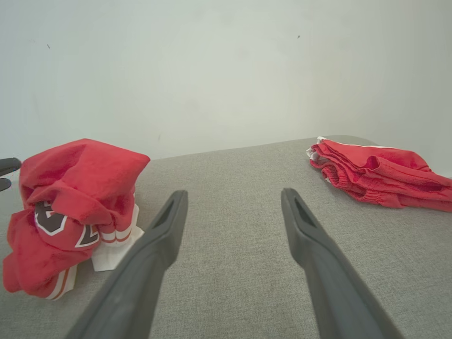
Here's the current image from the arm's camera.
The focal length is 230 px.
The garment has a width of 0.11 m.
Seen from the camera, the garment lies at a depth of 0.19 m.
